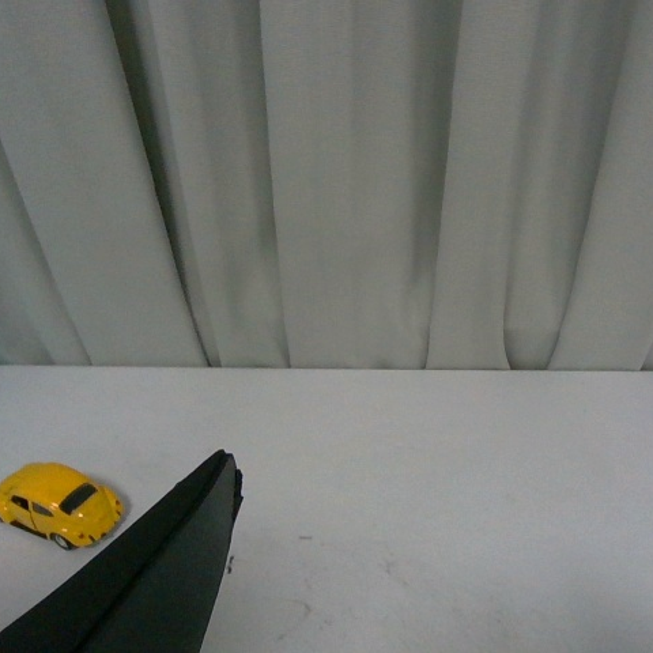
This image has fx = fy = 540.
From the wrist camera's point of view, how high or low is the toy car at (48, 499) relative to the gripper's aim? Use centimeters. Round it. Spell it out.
down by twenty-one centimetres
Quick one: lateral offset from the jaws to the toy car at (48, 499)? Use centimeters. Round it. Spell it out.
left by twenty-four centimetres
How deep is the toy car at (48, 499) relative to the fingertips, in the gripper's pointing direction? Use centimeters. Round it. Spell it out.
nineteen centimetres
